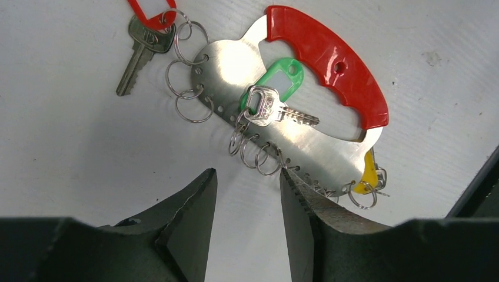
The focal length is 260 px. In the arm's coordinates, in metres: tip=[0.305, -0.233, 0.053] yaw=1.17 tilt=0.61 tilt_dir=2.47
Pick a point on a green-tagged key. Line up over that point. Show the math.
Green-tagged key: at (283, 76)
Spot straight below the gripper: (242, 156)
Gap right in the picture ≈ 0.027 m
Gap up in the picture ≈ 0.055 m
Picture right, in the arm's axes = (cos(yaw), sin(yaw)) = (cos(1.17), sin(1.17)) = (0.390, 0.921)
Picture up, in the arm's axes = (-sin(yaw), cos(yaw)) = (-0.921, 0.390)
Move = gap right * picture right + gap up * picture up = 0.027 * (0.390, 0.921) + 0.055 * (-0.921, 0.390) = (-0.040, 0.046) m
New position = tip + move = (0.305, -0.233) + (-0.040, 0.046) = (0.265, -0.187) m
Distance to move = sqrt((-0.040)^2 + 0.046^2) = 0.061 m
Lined up to begin with (within 0.02 m)? 0.061 >= 0.02, so no
